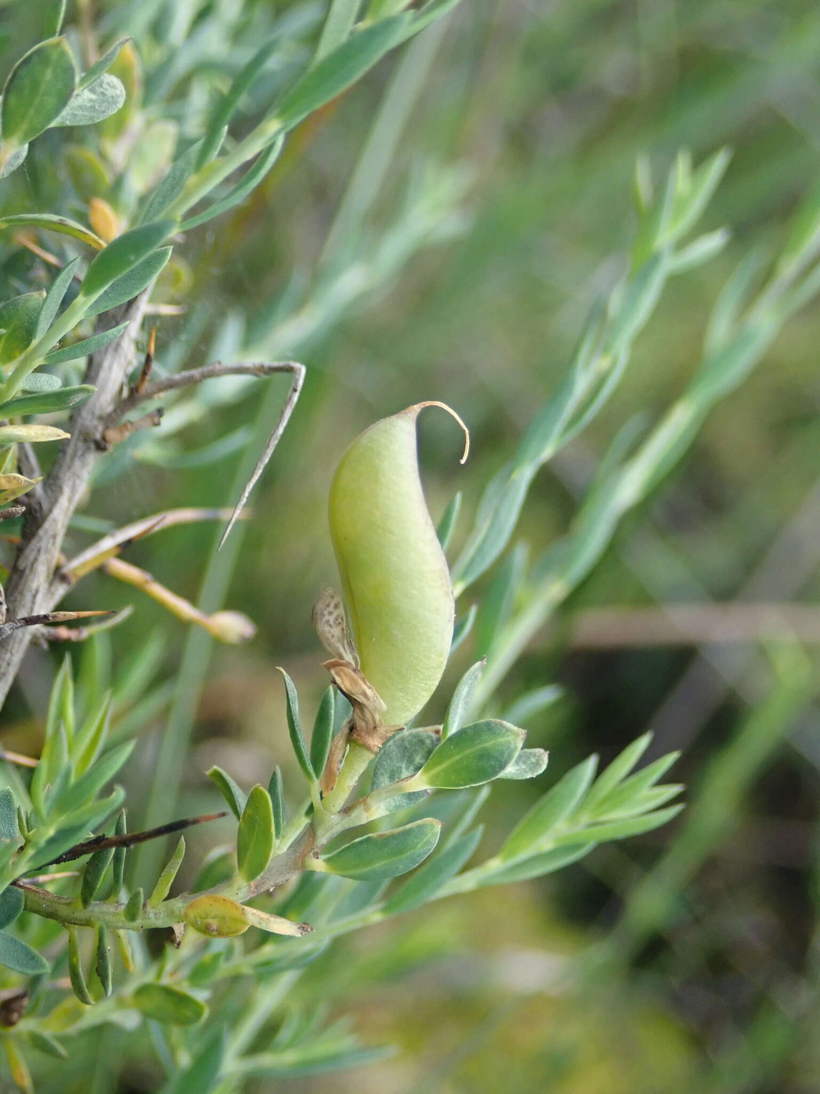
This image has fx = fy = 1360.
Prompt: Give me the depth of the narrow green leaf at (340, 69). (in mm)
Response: 64mm.

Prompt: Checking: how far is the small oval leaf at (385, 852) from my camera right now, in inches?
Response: 2.6in.

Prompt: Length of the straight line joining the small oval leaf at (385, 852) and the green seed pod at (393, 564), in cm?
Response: 1.4cm.

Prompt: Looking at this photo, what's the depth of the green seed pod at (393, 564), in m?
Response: 0.065m.

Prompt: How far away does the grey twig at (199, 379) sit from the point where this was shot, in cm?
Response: 6.8cm.

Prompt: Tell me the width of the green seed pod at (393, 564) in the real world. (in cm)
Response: 0.5cm.

